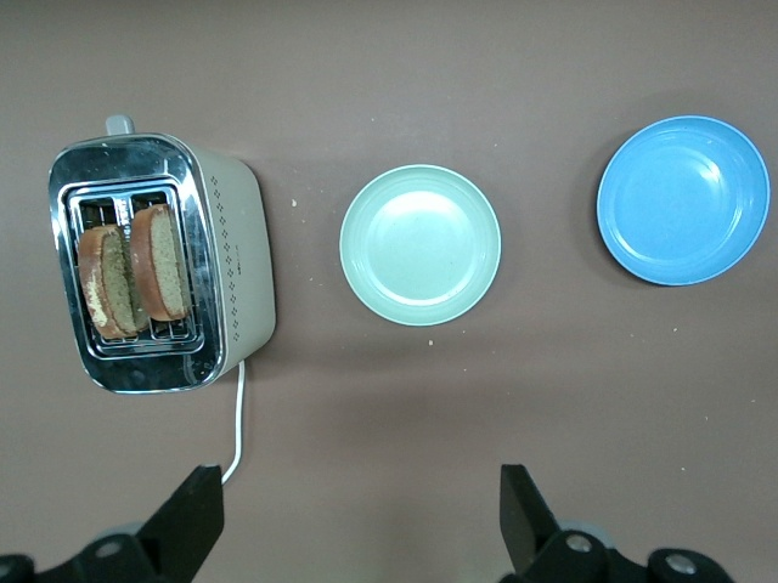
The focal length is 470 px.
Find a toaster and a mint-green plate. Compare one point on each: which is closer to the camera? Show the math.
Toaster: pixel (103, 179), depth ~ 43.5 cm
Mint-green plate: pixel (419, 233), depth ~ 59.7 cm
Compare the depths: 43.5 < 59.7
Closer to the camera: toaster
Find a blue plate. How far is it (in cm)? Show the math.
Pixel: (685, 187)
Edge pixels: (683, 117), (683, 284)
Size in pixels = 284 - 117 = 167 px
True size ~ 19.7 cm
Distance from the camera = focal length * true size / size in pixels = 470 * 19.7 / 167 = 55.4 cm
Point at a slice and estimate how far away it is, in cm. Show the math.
Pixel: (158, 266)
Edge pixels: (146, 209), (168, 320)
Size in pixels = sqrt((168 - 146)**2 + (320 - 209)**2) = 113 px
True size ~ 10.1 cm
Distance from the camera = focal length * true size / size in pixels = 470 * 10.1 / 113 = 42.0 cm
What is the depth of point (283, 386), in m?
0.648
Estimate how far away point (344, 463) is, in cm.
66.0
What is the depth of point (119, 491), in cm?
69.1
